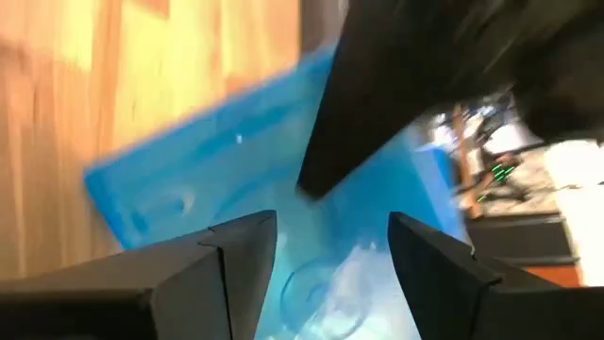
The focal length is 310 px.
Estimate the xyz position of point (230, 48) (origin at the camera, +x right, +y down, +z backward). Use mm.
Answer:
(-58, -93, -233)

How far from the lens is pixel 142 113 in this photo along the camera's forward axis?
0.162 metres

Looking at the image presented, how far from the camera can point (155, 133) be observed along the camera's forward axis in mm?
167

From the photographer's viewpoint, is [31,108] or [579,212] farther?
[579,212]

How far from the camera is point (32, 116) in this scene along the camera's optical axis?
0.122m

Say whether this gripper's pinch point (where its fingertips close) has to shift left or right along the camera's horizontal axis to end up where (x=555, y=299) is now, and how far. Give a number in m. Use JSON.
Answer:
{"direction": "right", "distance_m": 0.025}

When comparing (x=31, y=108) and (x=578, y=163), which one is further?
(x=578, y=163)

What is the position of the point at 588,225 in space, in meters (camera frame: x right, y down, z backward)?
(3.052, 0.588, -3.287)

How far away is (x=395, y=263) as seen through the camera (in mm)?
99

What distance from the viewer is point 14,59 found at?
121mm

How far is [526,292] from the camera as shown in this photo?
0.049 m

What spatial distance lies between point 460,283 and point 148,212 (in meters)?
0.133

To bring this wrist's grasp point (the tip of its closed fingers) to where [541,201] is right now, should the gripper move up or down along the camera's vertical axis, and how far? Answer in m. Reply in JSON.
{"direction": "down", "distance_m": 0.333}

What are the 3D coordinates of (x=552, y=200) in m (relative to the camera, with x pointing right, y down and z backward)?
(2.772, 0.335, -3.418)

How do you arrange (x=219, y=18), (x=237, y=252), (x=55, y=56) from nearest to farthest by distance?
(x=237, y=252) < (x=55, y=56) < (x=219, y=18)

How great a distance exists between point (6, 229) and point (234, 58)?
0.174 metres

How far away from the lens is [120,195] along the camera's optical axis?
0.139 meters

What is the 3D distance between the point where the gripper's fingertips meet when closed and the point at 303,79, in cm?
6.0

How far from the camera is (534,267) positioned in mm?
3319

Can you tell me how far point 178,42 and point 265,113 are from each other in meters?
0.100

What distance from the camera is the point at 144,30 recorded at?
17.2cm

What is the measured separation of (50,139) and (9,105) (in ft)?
0.056

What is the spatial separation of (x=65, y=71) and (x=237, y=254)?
12.9 cm

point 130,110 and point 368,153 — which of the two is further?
point 130,110

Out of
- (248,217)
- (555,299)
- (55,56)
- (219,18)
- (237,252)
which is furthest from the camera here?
(219,18)

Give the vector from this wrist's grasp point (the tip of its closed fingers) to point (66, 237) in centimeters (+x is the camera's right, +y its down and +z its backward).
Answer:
(-11.0, 0.9, -1.6)
